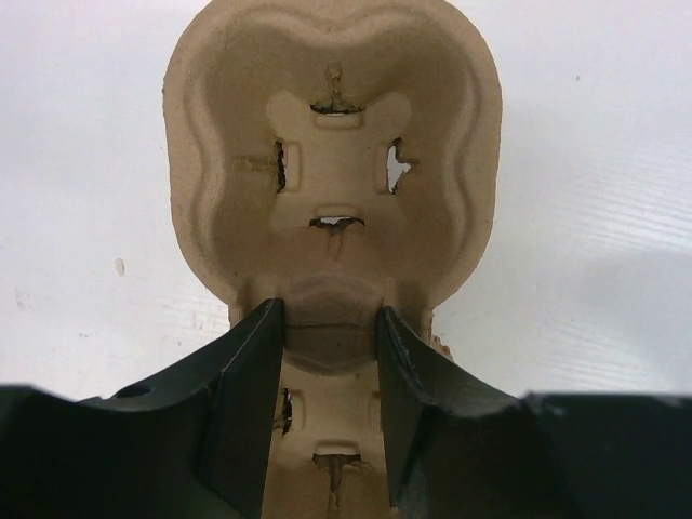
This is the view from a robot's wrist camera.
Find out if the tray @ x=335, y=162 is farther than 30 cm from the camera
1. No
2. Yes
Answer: 1. No
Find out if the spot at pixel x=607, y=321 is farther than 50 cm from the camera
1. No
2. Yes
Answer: 1. No
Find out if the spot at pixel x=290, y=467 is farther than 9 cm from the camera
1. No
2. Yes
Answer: 2. Yes
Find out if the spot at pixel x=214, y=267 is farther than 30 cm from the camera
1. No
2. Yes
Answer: 1. No
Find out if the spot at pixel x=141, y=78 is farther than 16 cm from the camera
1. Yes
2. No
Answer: 1. Yes
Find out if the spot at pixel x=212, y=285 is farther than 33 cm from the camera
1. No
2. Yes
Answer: 1. No
